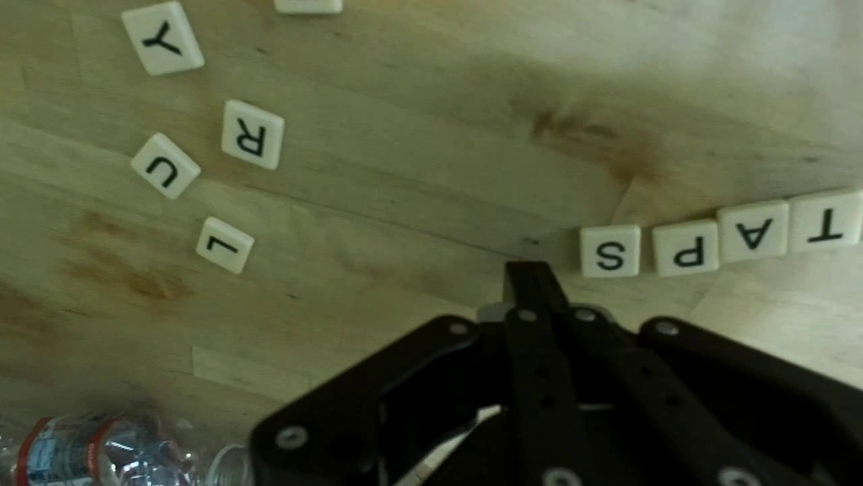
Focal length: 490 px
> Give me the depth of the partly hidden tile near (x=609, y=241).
165 millimetres
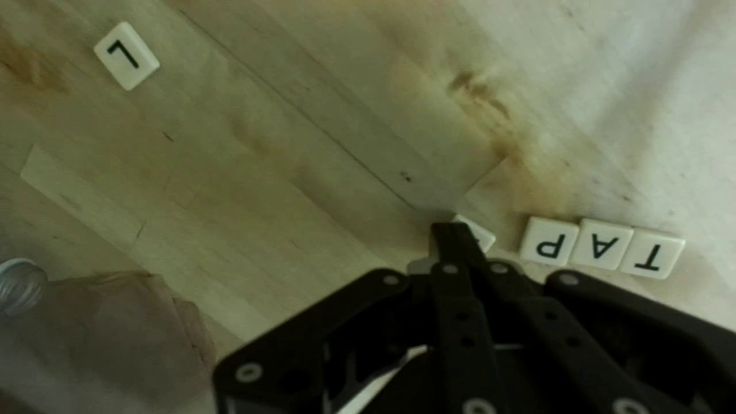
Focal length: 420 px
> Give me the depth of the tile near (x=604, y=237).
162 millimetres
